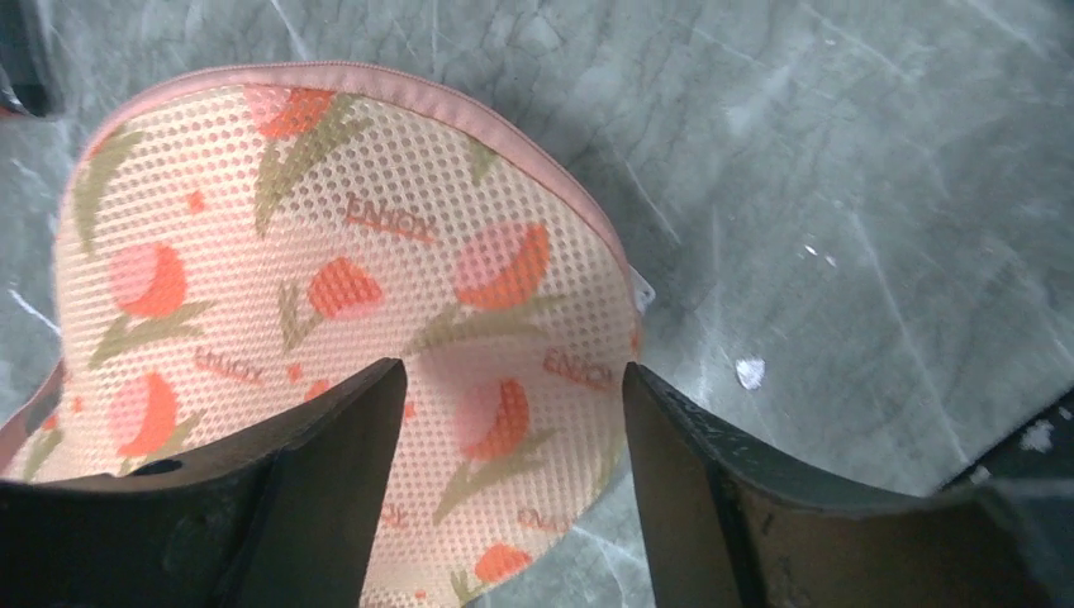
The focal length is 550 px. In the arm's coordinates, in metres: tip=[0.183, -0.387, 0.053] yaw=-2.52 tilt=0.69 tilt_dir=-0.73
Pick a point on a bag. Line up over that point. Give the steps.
Bag: at (322, 222)
Spot straight below the gripper: (513, 370)
Error right in the picture ~ -0.049 m
Error up in the picture ~ 0.039 m
Picture right, in the arm's axes = (cos(yaw), sin(yaw)) = (cos(-2.52), sin(-2.52)) = (-0.813, -0.582)
Picture up, in the arm's axes = (-sin(yaw), cos(yaw)) = (0.582, -0.813)
Move = error right * picture right + error up * picture up = -0.049 * (-0.813, -0.582) + 0.039 * (0.582, -0.813) = (0.063, -0.003) m
New position = tip + move = (0.183, -0.387) + (0.063, -0.003) = (0.246, -0.390) m
Distance to move = sqrt(0.063**2 + (-0.003)**2) = 0.063 m
Lined up before the move (within 0.02 m)? 0.063 >= 0.02, so no
